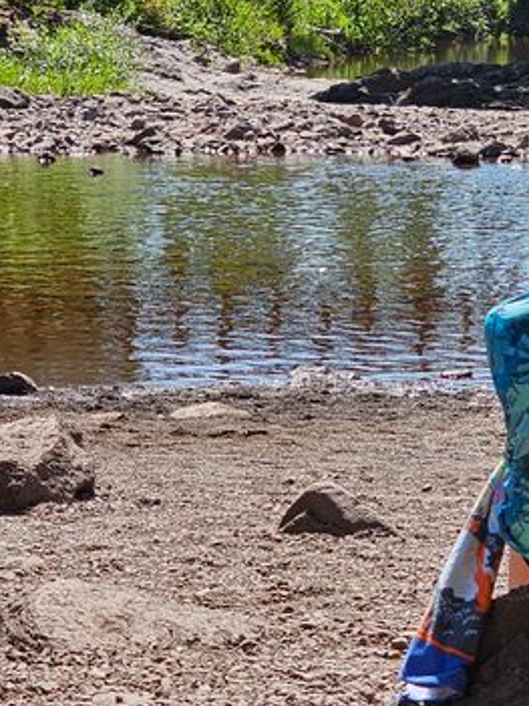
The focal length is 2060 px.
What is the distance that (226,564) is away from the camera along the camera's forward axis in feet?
20.8

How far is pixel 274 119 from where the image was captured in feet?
84.6

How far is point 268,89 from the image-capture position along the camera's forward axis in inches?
1218

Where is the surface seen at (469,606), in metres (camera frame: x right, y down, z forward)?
(0.49, 0.61, 4.95)

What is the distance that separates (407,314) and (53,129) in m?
11.7

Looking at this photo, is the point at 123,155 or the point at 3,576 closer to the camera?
the point at 3,576

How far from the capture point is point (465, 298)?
1360 centimetres

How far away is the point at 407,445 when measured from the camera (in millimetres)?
9029

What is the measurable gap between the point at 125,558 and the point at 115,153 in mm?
16647

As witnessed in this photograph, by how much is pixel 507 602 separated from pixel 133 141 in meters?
18.6

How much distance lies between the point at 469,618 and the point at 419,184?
15365 mm

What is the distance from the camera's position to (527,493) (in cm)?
489

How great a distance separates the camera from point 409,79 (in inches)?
1226

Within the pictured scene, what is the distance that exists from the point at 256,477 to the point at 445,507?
0.98 meters

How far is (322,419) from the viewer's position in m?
9.88

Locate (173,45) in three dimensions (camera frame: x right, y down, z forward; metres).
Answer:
(-1.50, -5.09, 33.90)

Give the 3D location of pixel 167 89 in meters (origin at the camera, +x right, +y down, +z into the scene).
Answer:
(-1.38, -3.75, 29.25)

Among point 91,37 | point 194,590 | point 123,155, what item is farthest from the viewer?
point 91,37

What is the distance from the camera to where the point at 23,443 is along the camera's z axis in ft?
24.7

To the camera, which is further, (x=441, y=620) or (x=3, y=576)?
(x=3, y=576)

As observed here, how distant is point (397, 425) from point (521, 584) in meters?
4.58

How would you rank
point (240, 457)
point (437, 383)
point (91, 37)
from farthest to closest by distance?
1. point (91, 37)
2. point (437, 383)
3. point (240, 457)

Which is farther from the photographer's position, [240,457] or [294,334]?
[294,334]
